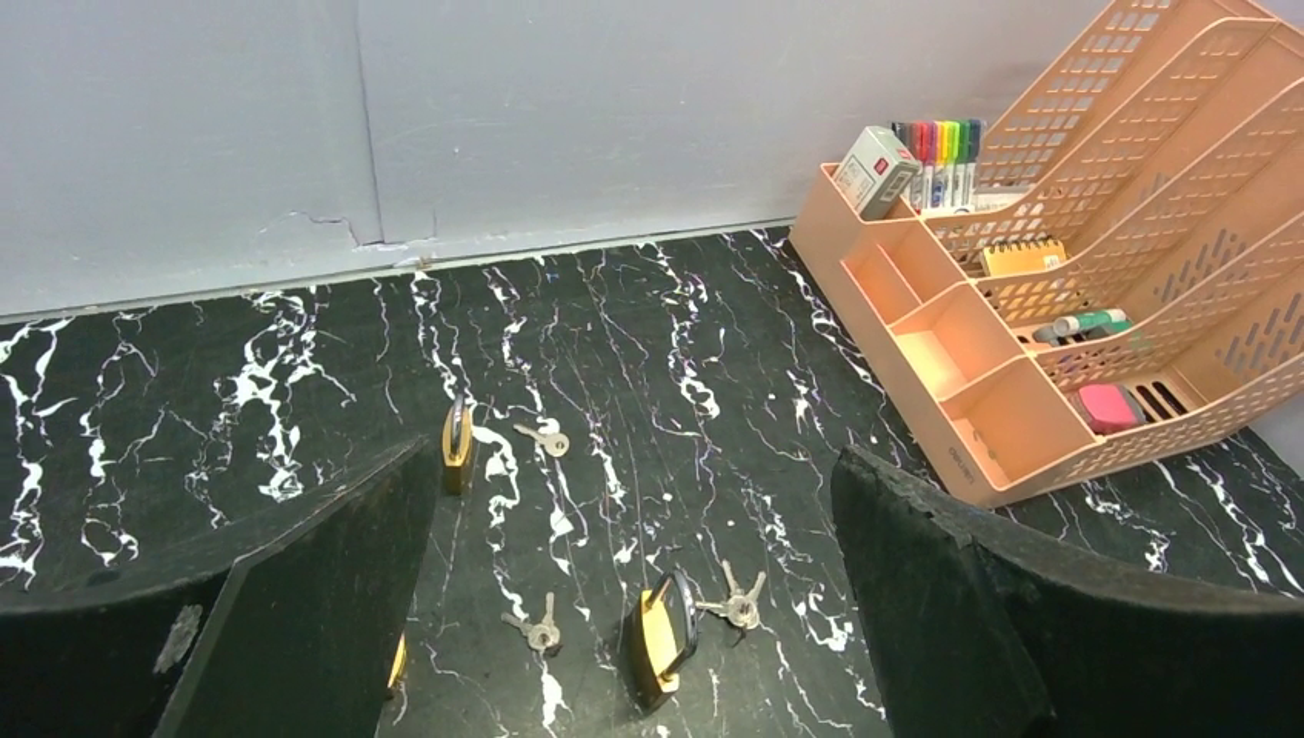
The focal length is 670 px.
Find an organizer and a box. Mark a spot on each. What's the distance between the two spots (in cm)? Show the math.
Organizer: at (1166, 192), depth ≈ 54.2 cm
Box: at (880, 168), depth ≈ 58.6 cm
Offset across the image ≈ 22.5 cm
Depth offset = 58.6 − 54.2 = 4.4 cm
Distance = √(offset across the image² + depth offset²) = √(22.5² + 4.4²) = 22.9 cm
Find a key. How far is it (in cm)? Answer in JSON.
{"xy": [554, 442], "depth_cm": 49.1}
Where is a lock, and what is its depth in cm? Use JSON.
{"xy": [658, 657], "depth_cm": 37.0}
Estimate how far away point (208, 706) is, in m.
0.071
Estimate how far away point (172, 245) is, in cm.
49.6
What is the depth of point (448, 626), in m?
0.401
